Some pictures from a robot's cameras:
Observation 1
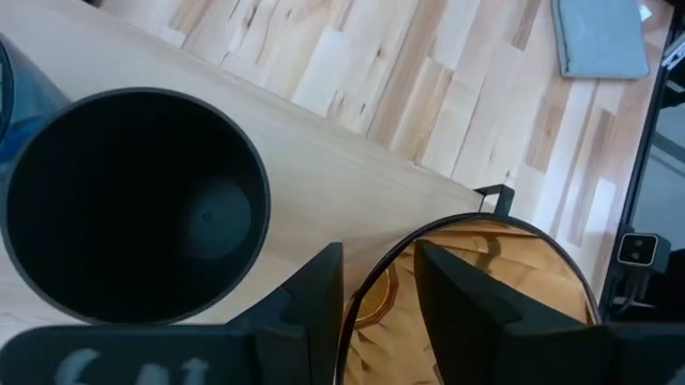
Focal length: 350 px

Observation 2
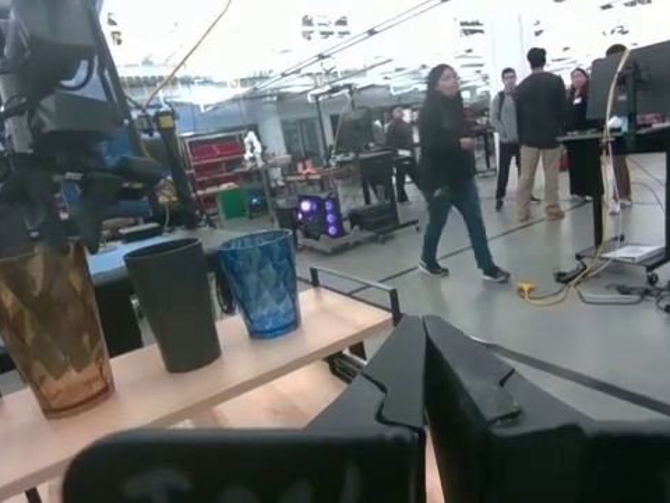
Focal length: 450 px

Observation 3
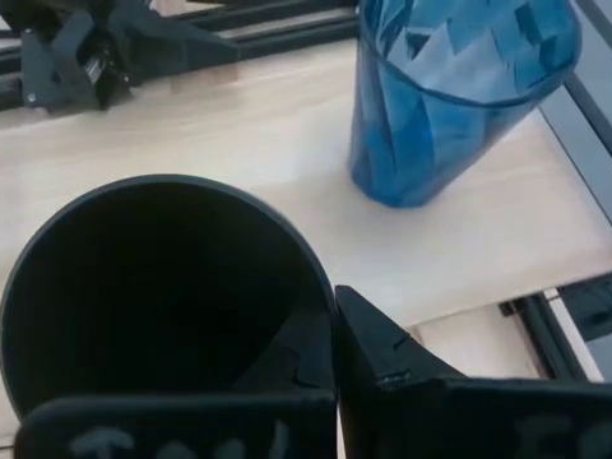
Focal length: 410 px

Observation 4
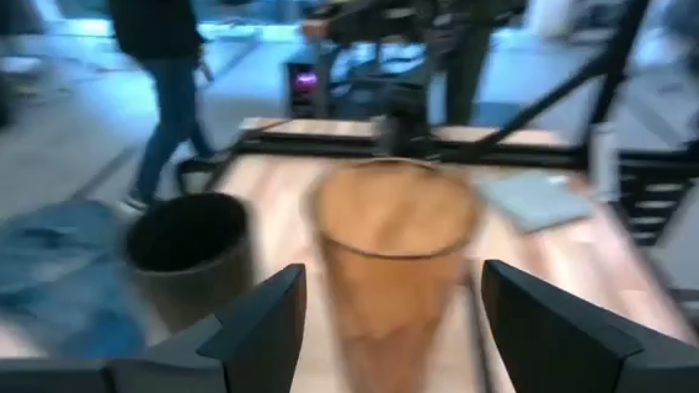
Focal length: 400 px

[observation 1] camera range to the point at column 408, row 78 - 46cm
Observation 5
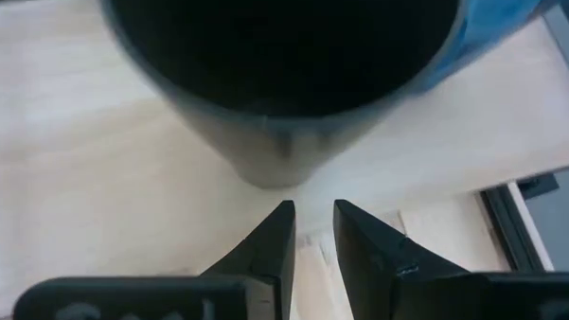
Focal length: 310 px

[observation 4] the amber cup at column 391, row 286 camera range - 22cm
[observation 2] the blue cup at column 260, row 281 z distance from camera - 53cm
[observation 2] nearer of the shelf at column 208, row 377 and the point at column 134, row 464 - the point at column 134, row 464
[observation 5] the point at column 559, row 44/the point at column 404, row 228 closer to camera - the point at column 559, row 44
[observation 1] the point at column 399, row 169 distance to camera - 29cm
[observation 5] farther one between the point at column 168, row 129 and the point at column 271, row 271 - the point at column 168, row 129
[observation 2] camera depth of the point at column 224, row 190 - 517cm
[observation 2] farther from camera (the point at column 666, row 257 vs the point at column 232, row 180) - the point at column 232, row 180
